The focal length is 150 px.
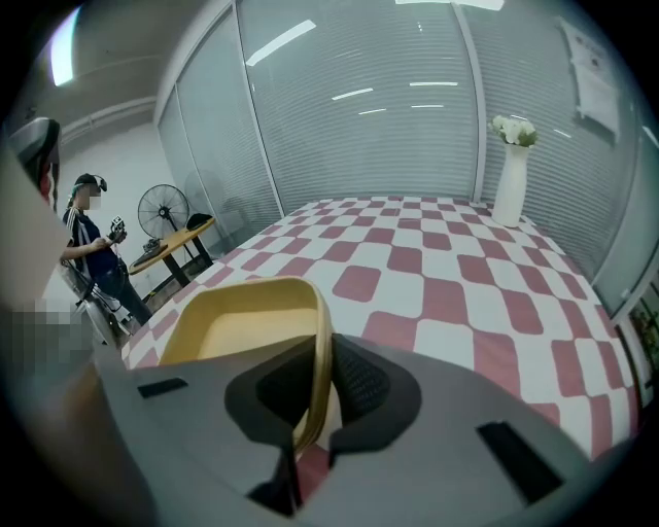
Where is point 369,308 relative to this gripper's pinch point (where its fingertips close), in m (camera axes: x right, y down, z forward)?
(0.062, 0.018, 0.109)

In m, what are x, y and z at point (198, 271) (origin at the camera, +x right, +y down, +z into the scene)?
(-2.116, 0.191, 2.032)

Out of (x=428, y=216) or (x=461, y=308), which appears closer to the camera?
(x=461, y=308)

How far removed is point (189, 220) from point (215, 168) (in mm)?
589

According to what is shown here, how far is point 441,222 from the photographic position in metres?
0.386

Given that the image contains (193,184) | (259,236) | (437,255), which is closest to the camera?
(437,255)

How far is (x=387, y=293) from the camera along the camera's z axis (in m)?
0.231

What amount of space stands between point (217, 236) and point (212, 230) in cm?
11.3

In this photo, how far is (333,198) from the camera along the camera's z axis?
0.817 m

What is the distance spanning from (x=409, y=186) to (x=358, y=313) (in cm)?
64.1

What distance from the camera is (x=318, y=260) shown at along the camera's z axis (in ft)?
1.109

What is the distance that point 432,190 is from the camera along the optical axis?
22.36 inches

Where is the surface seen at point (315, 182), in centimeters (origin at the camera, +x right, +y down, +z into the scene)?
(-8.4, -42.3, 80.4)

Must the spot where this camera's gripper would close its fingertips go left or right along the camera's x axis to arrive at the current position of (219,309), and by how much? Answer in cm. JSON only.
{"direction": "left", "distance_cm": 11.7}

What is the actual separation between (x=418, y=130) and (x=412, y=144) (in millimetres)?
64

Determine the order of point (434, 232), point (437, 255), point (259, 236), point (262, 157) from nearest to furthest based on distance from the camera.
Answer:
1. point (437, 255)
2. point (434, 232)
3. point (259, 236)
4. point (262, 157)

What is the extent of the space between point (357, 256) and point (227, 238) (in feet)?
6.194

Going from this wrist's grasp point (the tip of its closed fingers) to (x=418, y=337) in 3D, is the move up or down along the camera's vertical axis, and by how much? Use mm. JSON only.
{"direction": "down", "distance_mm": 43}

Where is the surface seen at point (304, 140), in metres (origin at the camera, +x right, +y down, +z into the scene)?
(-0.137, -0.612, 0.679)

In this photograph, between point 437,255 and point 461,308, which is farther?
point 437,255

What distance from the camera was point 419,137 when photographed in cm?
47.1

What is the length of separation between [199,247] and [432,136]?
195.3cm

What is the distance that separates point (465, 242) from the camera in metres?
0.293

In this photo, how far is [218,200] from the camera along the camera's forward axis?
1305 millimetres

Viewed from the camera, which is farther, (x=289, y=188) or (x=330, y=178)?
(x=289, y=188)

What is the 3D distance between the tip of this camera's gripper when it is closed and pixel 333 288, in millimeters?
155

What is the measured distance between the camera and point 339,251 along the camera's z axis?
0.355 metres
